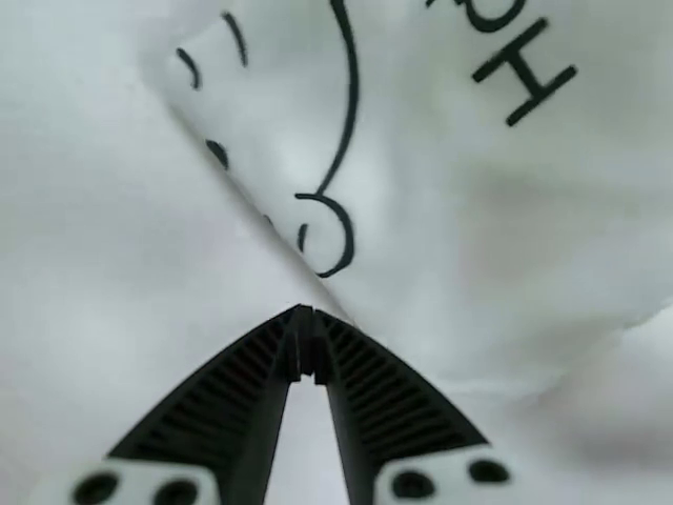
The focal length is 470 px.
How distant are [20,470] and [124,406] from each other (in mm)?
74

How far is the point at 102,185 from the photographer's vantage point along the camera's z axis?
157 mm

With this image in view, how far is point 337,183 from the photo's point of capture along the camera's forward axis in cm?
15.7

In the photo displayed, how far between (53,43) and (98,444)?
16.8 cm

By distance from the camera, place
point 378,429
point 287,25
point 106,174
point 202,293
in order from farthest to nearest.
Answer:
1. point 202,293
2. point 106,174
3. point 287,25
4. point 378,429

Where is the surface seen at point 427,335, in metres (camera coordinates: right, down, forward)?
(0.035, 0.031, 0.185)

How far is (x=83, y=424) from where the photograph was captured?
0.209 metres

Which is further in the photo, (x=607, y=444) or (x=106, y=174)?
(x=607, y=444)

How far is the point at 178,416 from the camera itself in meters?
0.089

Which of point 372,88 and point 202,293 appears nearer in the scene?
point 372,88

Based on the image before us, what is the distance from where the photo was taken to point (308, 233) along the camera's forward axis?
16.5 cm

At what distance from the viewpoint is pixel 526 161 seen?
6.03 inches

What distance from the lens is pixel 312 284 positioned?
175 millimetres

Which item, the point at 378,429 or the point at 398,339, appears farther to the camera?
the point at 398,339

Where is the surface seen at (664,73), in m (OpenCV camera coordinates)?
(0.097, -0.054, 0.140)

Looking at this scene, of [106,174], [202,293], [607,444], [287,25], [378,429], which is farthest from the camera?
[607,444]

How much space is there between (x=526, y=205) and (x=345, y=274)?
6.6 cm

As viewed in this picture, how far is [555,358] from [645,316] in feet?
0.118

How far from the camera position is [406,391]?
9.9cm

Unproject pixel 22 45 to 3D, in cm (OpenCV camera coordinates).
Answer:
(-9.1, -6.0, 13.7)

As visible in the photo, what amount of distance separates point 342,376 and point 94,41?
0.118m

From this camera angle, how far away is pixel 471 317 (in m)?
0.181

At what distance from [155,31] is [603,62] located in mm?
130
